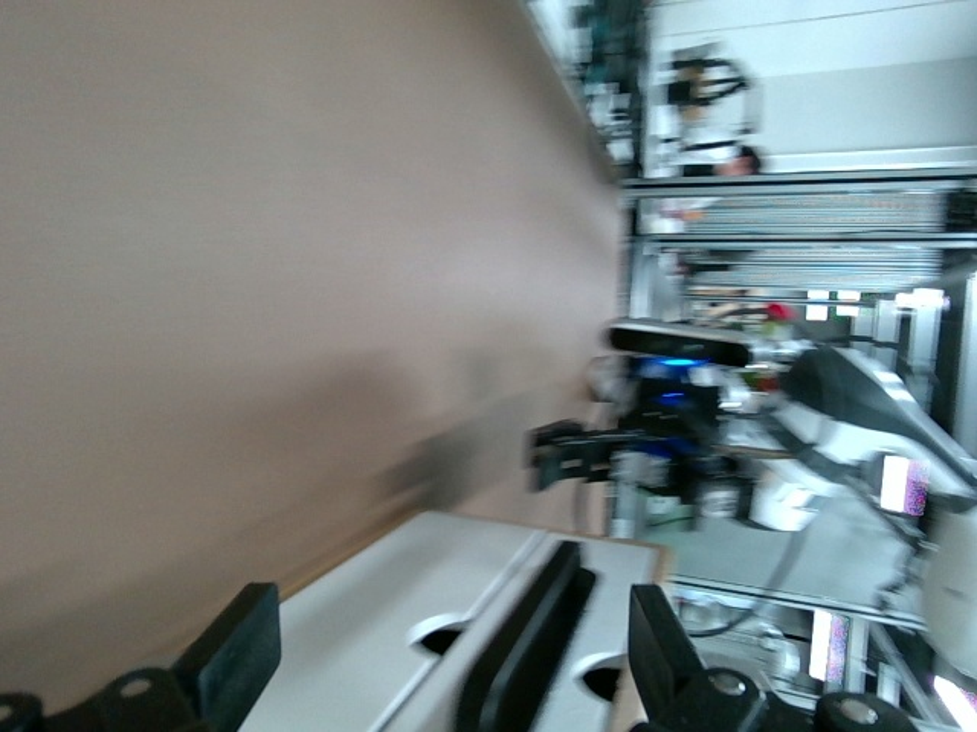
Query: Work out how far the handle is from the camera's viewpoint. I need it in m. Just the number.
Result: 0.27
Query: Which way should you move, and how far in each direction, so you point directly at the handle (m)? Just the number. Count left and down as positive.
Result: [-0.02, 0.07]
